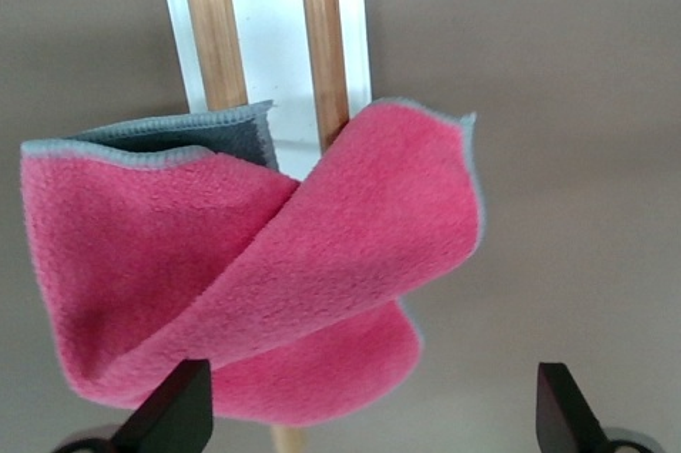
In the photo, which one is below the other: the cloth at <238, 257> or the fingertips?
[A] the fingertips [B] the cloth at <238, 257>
A
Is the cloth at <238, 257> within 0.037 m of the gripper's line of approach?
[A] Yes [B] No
B
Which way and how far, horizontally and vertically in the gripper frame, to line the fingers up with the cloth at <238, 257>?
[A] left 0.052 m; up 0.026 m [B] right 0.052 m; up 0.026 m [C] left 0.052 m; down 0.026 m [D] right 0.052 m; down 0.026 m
A
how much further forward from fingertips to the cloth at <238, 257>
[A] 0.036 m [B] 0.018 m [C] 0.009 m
A
